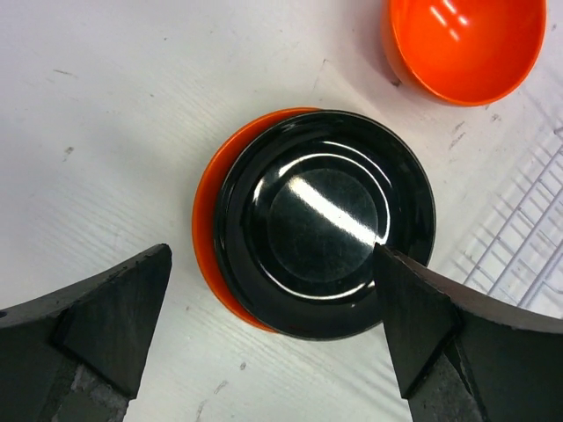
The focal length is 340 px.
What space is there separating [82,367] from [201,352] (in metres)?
0.17

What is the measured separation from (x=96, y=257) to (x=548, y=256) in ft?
1.23

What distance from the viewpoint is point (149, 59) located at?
22.3cm

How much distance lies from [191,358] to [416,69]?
265 millimetres

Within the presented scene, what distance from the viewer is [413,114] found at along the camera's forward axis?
0.27m

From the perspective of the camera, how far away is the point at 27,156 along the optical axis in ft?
0.70

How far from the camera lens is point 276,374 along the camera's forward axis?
10.30 inches

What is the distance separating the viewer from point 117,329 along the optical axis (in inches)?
3.96

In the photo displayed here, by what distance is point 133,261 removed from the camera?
0.12 meters

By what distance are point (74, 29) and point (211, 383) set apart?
256 millimetres

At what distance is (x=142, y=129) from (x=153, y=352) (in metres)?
0.15

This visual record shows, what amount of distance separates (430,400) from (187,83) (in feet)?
0.73

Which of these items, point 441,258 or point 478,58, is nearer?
point 478,58

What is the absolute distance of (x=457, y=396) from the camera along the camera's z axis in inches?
3.19

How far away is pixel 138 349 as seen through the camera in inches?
4.53

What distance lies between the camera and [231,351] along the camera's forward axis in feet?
0.83

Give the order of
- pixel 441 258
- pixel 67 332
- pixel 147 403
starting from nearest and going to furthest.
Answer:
pixel 67 332
pixel 147 403
pixel 441 258

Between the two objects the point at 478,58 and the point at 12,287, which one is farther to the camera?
the point at 478,58

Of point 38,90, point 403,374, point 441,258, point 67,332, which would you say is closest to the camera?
point 67,332

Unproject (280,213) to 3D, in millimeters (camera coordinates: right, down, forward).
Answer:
(-5, 0, 229)

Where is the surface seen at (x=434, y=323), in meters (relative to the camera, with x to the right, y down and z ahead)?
(0.040, 0.029, 0.092)

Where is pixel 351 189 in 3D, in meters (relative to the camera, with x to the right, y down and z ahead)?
(0.044, -0.017, 0.237)
